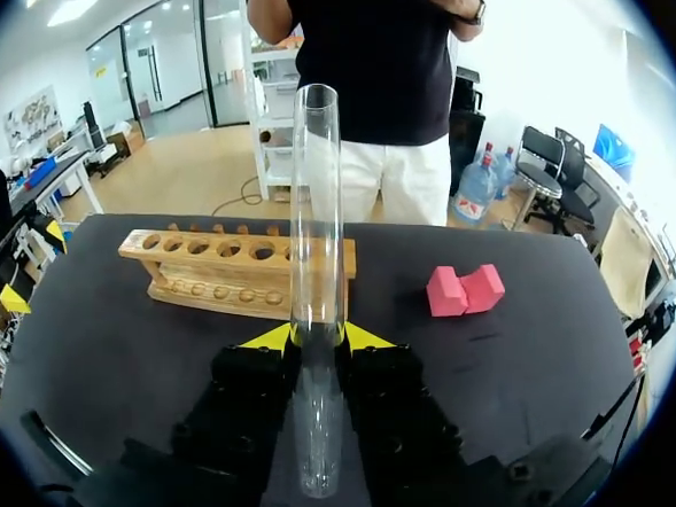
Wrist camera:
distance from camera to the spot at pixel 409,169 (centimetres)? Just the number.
49

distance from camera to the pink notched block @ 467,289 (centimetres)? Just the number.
25

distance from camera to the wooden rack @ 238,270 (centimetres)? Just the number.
18

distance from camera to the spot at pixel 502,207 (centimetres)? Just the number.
173

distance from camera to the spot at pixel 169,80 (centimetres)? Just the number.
245

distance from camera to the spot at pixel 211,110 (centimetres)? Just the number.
260

